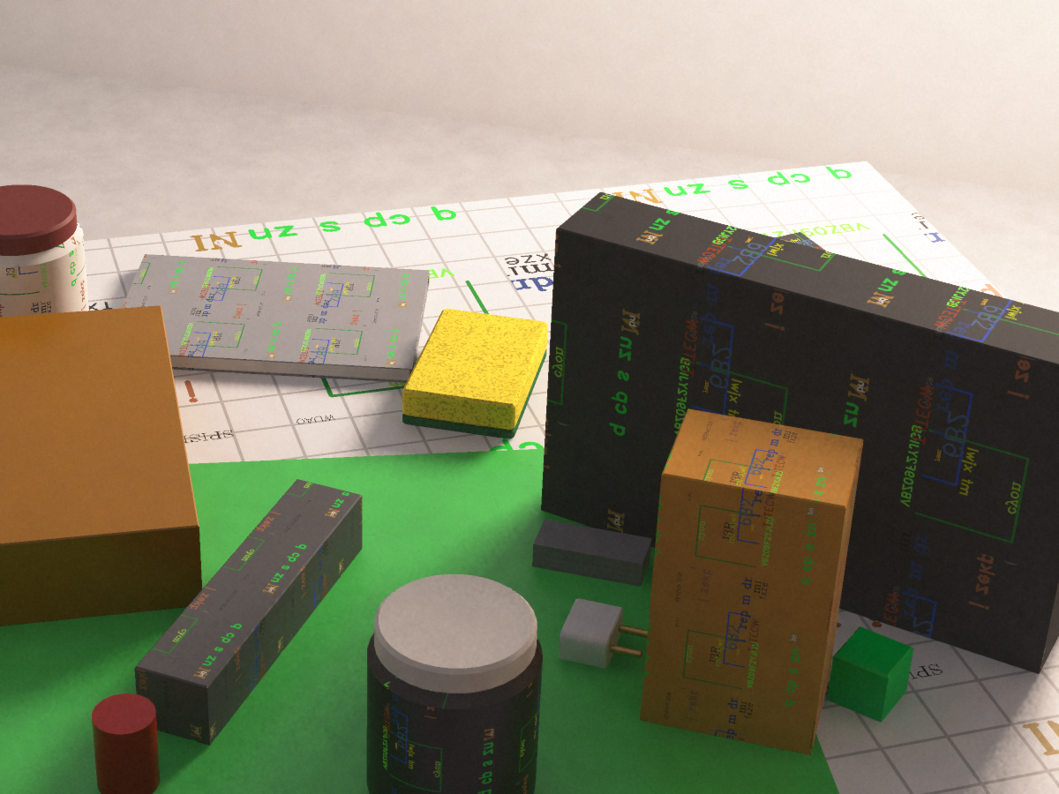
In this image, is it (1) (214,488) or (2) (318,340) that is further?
(2) (318,340)

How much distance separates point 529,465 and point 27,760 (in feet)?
1.262

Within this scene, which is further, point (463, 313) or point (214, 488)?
point (463, 313)

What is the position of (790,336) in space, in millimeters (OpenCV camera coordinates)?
(140, -33, 1154)

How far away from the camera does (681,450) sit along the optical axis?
1.067m

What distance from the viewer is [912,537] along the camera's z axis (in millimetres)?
1175

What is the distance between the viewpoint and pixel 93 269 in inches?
60.31

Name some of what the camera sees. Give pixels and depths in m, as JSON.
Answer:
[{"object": "book", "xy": [285, 316], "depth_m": 1.463}, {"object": "box", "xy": [747, 579], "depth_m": 1.066}]

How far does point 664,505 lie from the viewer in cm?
105.7

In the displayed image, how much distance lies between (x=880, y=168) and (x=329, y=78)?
0.998 meters

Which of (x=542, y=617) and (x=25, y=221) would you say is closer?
(x=542, y=617)

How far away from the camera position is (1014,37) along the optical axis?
3.580 metres

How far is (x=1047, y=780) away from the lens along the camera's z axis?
1.104 m

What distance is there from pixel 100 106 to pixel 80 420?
2698mm

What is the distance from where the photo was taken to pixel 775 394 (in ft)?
3.855

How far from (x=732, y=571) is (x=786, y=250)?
207mm

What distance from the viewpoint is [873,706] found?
1134 millimetres

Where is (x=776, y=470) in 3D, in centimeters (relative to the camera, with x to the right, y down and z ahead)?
(12.1, 3.6, 105.5)
